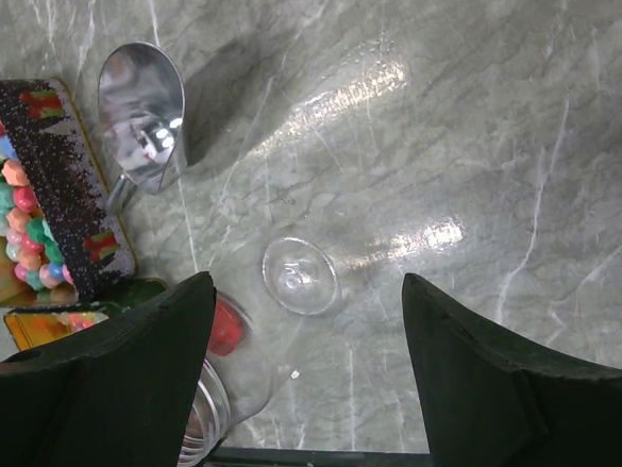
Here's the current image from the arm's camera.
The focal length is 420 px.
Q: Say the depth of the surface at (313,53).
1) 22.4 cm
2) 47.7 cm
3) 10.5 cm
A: 1
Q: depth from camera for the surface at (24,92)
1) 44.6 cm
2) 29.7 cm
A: 2
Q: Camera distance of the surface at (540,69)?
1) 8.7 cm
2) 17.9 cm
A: 2
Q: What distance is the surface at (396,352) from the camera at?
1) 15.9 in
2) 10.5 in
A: 2
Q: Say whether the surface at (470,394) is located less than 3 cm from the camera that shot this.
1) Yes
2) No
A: 2
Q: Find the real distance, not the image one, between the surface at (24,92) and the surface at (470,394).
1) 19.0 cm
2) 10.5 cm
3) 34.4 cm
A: 3
